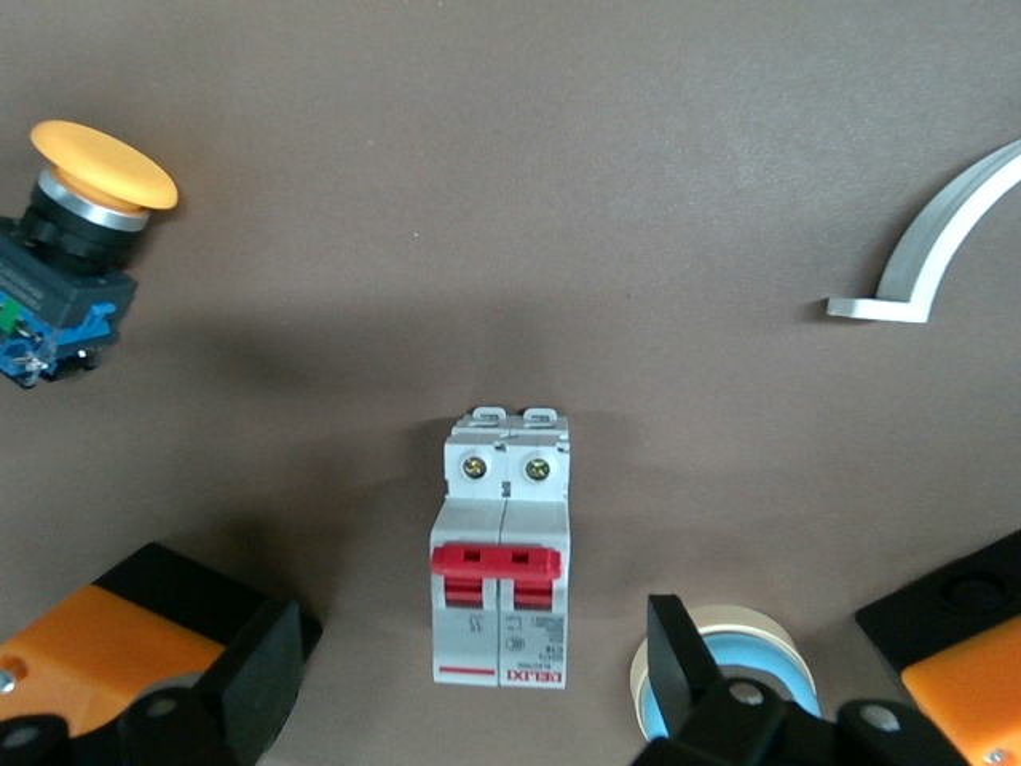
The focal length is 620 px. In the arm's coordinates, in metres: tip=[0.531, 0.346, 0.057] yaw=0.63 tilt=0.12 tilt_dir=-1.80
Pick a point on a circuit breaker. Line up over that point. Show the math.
Circuit breaker: pixel (503, 551)
Spot straight below the gripper: (473, 610)
Offset right in the picture ≈ 0.009 m
Offset up in the picture ≈ 0.021 m
Picture right, in the arm's axes = (cos(yaw), sin(yaw)) = (cos(0.63), sin(0.63)) = (0.808, 0.589)
Picture up, in the arm's axes = (-sin(yaw), cos(yaw)) = (-0.589, 0.808)
Move = offset right · picture right + offset up · picture up = 0.009 · (0.808, 0.589) + 0.021 · (-0.589, 0.808) = (-0.005, 0.022) m
Target = tip + move = (0.531, 0.346) + (-0.005, 0.022) = (0.526, 0.368) m
Length of the move = √((-0.005)² + 0.022²) = 0.023 m
Lined up before the move (within 0.02 m)? 0.023 ≥ 0.02, so no
